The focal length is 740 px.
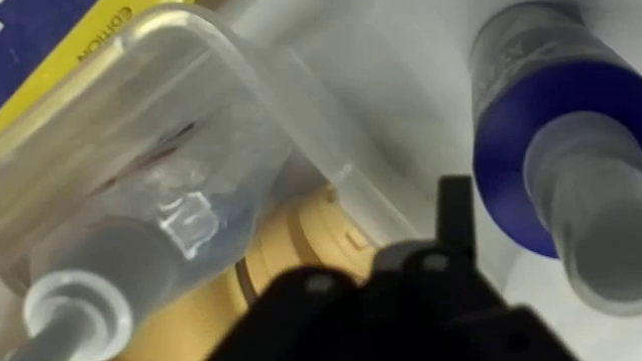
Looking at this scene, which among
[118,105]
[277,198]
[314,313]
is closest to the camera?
[314,313]

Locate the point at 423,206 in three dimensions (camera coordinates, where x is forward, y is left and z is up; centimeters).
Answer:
(30.1, -4.2, -1.1)

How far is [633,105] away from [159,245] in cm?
12.3

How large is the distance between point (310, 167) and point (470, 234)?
129 mm

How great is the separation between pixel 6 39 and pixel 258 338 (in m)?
0.207

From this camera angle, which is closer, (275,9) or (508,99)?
(508,99)

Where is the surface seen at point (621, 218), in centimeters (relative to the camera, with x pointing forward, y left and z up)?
(12.1, -5.1, -0.7)

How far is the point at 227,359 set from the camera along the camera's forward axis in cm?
10.5

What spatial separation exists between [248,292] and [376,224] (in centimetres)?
6.0

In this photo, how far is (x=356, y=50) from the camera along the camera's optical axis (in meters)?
0.297

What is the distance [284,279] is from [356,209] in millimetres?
85

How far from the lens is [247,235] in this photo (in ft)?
0.728

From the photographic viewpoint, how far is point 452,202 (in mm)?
147

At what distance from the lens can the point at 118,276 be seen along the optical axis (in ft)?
0.619

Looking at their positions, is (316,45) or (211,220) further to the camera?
(316,45)

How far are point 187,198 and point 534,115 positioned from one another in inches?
3.97

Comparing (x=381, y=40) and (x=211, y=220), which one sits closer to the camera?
(x=211, y=220)

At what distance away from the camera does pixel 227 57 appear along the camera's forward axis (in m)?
0.193

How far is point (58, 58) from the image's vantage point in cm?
27.5

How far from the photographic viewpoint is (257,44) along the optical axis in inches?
11.94

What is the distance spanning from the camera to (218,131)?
238mm

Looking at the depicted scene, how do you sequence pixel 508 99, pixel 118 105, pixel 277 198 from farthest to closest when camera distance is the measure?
1. pixel 118 105
2. pixel 277 198
3. pixel 508 99

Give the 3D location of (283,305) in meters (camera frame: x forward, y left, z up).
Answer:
(0.115, 0.005, -0.019)
